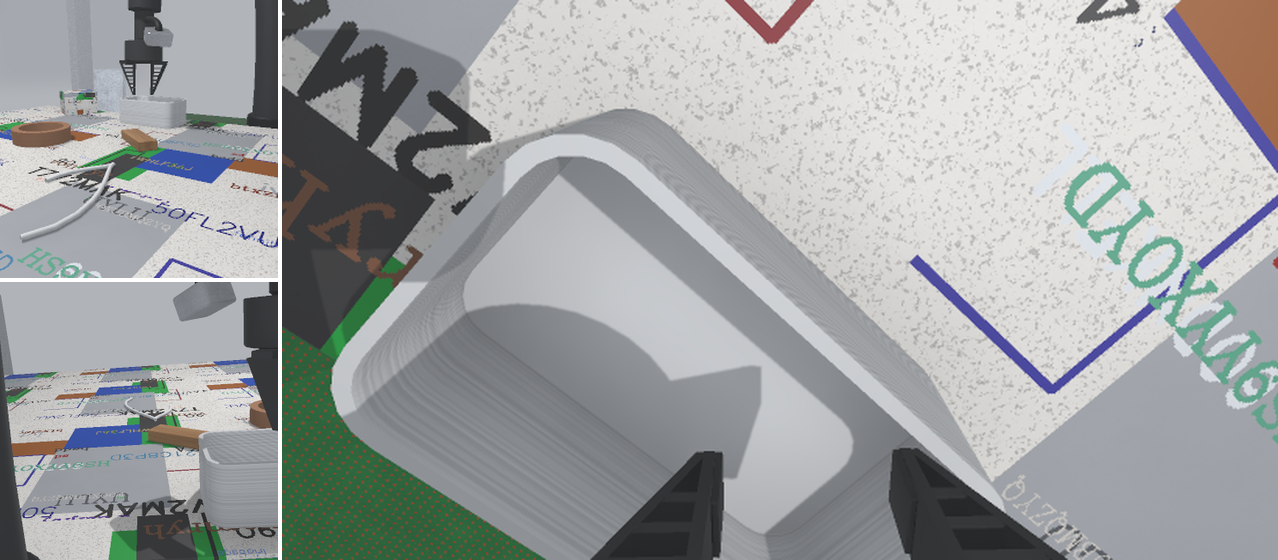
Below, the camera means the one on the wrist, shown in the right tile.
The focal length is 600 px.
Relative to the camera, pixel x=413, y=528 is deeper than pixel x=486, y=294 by 93.6 centimeters.
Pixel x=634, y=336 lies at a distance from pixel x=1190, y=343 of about 17.4 centimeters.
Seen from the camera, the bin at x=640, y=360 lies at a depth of 17.8 centimeters.
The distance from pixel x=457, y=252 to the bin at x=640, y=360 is 7.4 centimeters.
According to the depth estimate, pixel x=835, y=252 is 17.3 centimeters from the camera.
